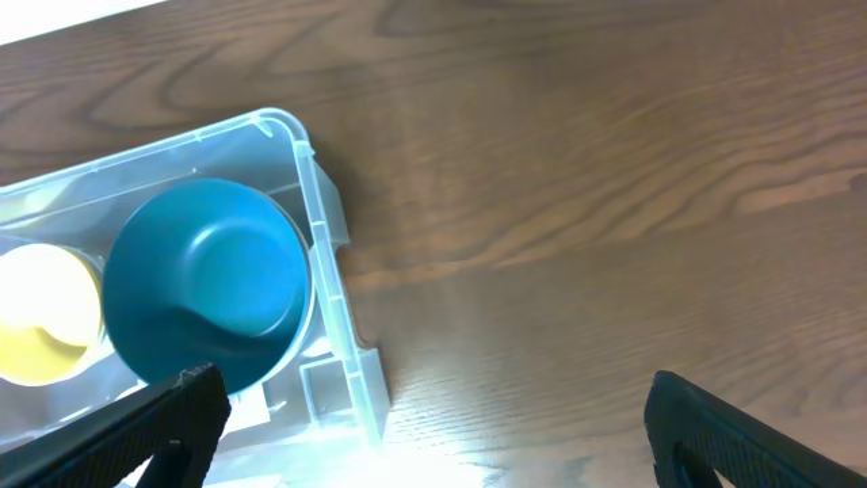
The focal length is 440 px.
What is the distance between the camera and the container located at column 308, row 419? Roughly is fine. -> 413 millimeters
What is the distance between the camera and the blue bowl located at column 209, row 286? Roughly is fine. -> 396 millimeters
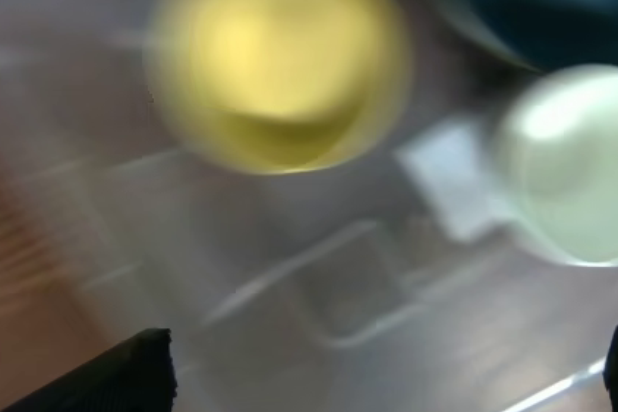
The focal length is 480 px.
What is the distance between the camera and the yellow cup located at column 280, row 63? Roughly is fine. -> 278 millimeters
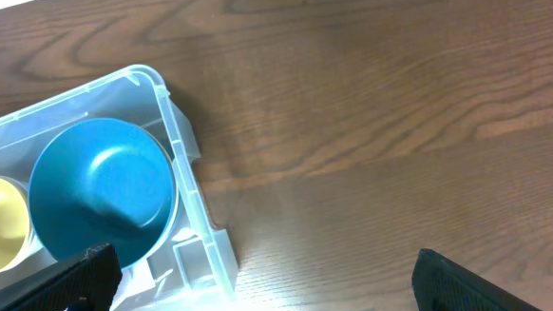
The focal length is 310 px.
What is the distance between the camera and the blue bowl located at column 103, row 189? Roughly is fine. -> 396 millimeters
